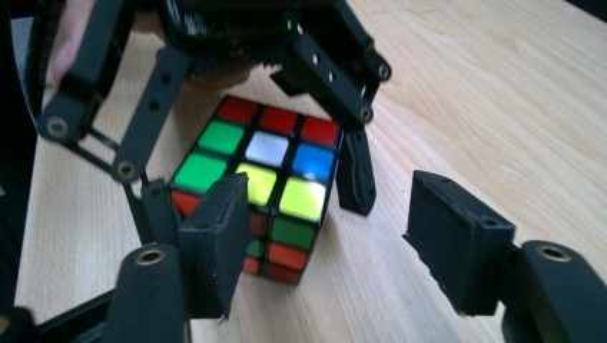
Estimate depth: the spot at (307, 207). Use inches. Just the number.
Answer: 4.3
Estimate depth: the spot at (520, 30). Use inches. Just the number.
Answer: 13.8
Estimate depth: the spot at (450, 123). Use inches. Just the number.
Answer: 9.3
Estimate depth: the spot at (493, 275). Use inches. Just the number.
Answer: 2.7
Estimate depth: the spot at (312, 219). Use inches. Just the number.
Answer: 4.3
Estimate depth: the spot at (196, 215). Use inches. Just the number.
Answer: 2.6
